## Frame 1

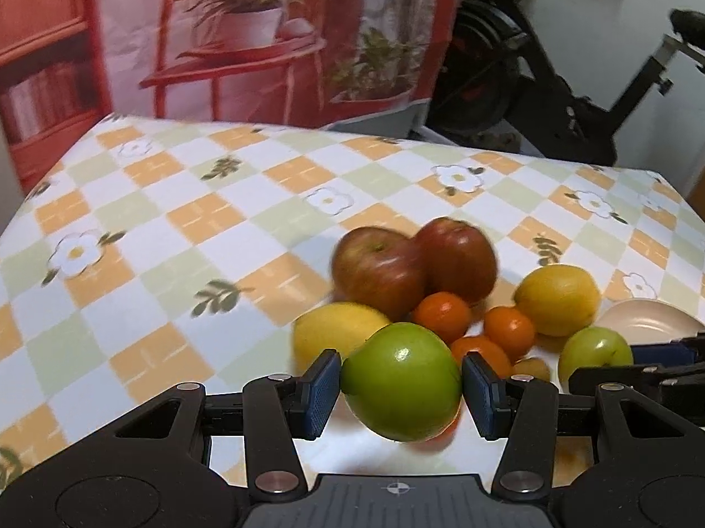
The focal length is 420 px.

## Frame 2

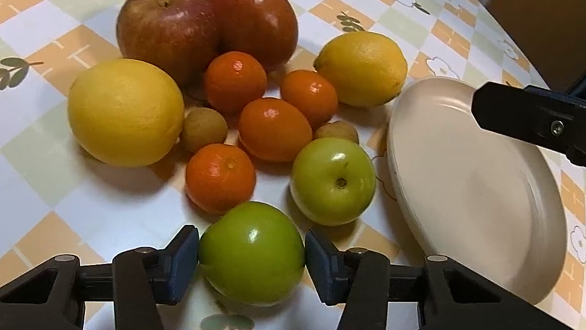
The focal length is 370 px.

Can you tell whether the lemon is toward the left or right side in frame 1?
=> Right.
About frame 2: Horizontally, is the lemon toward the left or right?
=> Left.
